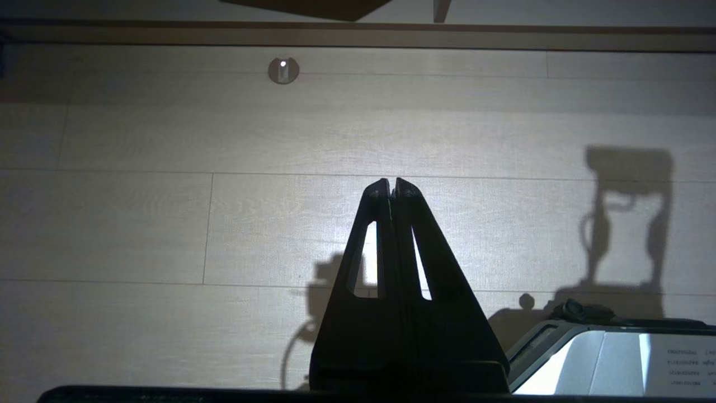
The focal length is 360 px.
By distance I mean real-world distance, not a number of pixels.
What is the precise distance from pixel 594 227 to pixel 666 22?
0.366 metres

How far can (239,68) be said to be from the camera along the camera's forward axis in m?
0.692

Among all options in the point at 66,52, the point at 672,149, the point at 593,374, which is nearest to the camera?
the point at 593,374

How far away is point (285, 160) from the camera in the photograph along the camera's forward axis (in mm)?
657

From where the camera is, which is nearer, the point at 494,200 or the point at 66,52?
the point at 494,200

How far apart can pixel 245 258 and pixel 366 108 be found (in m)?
0.345

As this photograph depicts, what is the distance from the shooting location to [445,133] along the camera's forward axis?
65.9 cm

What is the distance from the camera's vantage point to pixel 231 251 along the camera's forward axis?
0.632 metres

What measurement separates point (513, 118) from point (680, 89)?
32.0cm

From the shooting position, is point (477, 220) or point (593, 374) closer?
point (593, 374)

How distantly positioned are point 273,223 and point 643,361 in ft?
1.748

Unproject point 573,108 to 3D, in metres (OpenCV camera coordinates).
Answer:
(0.397, -0.181, 0.663)

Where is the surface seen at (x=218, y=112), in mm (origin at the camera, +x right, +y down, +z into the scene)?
(-261, -176, 677)

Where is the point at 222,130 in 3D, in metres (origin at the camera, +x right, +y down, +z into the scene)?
(-0.252, -0.142, 0.670)

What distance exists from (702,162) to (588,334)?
52.1cm

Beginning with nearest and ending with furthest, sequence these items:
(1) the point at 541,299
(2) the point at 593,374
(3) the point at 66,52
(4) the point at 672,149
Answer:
(2) the point at 593,374
(1) the point at 541,299
(4) the point at 672,149
(3) the point at 66,52

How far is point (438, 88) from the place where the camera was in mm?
674

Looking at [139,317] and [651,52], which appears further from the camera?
[651,52]

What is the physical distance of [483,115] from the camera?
664 mm

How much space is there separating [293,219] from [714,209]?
0.739 metres

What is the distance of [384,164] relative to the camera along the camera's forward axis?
0.652 m

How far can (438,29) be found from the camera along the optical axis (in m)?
0.633

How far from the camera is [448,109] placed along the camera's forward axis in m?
0.667
